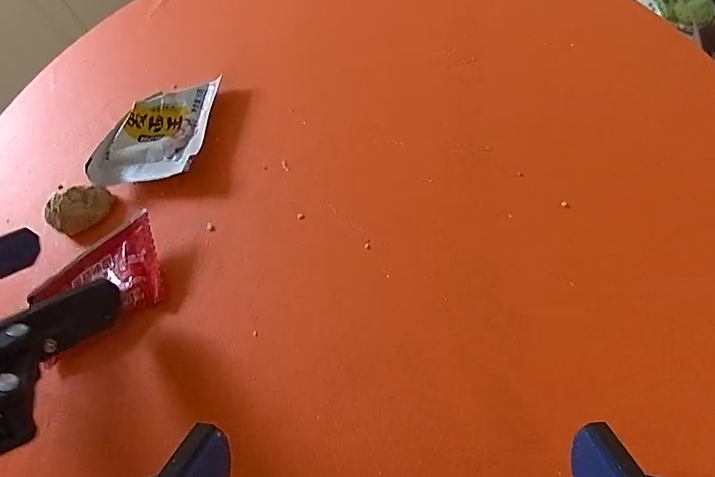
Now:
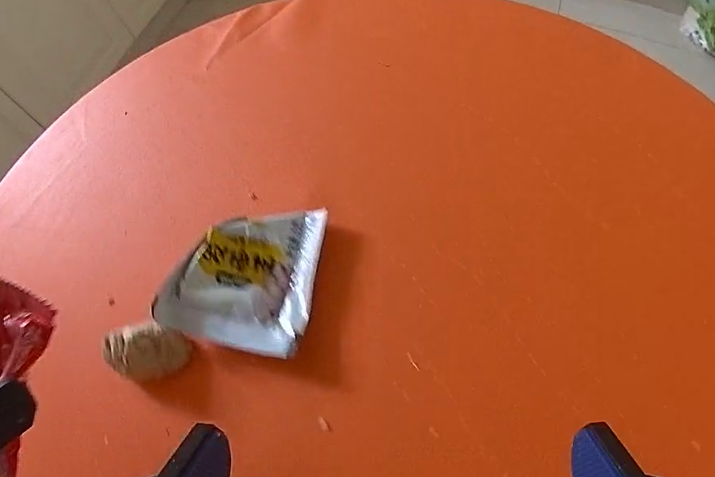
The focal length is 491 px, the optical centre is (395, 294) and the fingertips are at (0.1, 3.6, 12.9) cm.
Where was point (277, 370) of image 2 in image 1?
[176, 195]
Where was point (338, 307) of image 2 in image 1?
[225, 135]
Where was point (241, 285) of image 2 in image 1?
[156, 139]
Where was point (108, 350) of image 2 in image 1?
[48, 208]
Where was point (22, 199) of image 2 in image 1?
out of view
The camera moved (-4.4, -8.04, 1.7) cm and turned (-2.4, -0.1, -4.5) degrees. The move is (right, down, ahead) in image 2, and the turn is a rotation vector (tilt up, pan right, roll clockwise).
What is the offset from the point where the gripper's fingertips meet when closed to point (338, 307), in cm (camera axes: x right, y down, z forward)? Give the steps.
In image 1: (225, 135)
Lens distortion: too large to triangulate
Estimated depth ≈ 16.3 cm
Right of the camera = (x - centre x) × depth / focal length = (338 - 395) × 16.3 / 491 = -1.9 cm
Down from the camera = (y - centre y) × depth / focal length = (307 - 294) × 16.3 / 491 = 0.4 cm
Offset = (right, down, depth) - fingertips = (-1.9, 0.4, 16.3) - (0.1, 3.6, 12.9) = (-2.0, -3.2, 3.4) cm
Between the fingers? no
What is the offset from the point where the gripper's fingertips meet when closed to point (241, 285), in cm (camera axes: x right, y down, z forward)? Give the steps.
In image 1: (156, 139)
Lens distortion: too large to triangulate
Estimated depth ≈ 16.8 cm
Right of the camera ≈ -5.5 cm
Down from the camera ≈ -0.3 cm
Offset = (right, down, depth) - fingertips = (-5.5, -0.3, 16.8) - (0.1, 3.6, 12.9) = (-5.6, -3.9, 3.9) cm
Between the fingers? no
